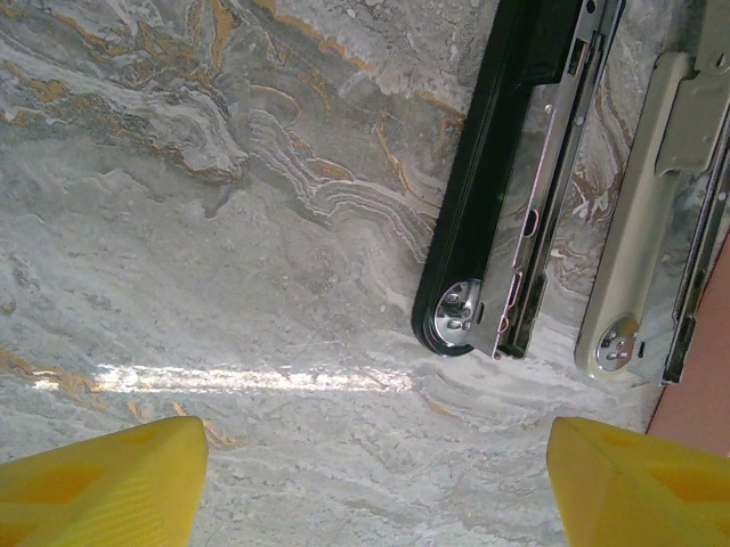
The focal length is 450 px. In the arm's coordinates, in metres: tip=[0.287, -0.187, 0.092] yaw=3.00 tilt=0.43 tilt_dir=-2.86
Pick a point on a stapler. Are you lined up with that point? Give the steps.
Stapler: pixel (483, 279)
Spot straight below the gripper: (293, 316)
Error right in the picture: about 0.067 m
Error up in the picture: about 0.013 m
Picture right, in the arm's axes = (cos(yaw), sin(yaw)) = (cos(3.00), sin(3.00)) = (-0.990, 0.141)
Picture up, in the arm's axes = (-sin(yaw), cos(yaw)) = (-0.141, -0.990)
Move = error right * picture right + error up * picture up = 0.067 * (-0.990, 0.141) + 0.013 * (-0.141, -0.990) = (-0.068, -0.003) m
Target = tip + move = (0.287, -0.187) + (-0.068, -0.003) = (0.219, -0.190) m
Length of the move = sqrt((-0.068)^2 + (-0.003)^2) = 0.068 m
Lined up (within 0.02 m)? 0.068 >= 0.02, so no
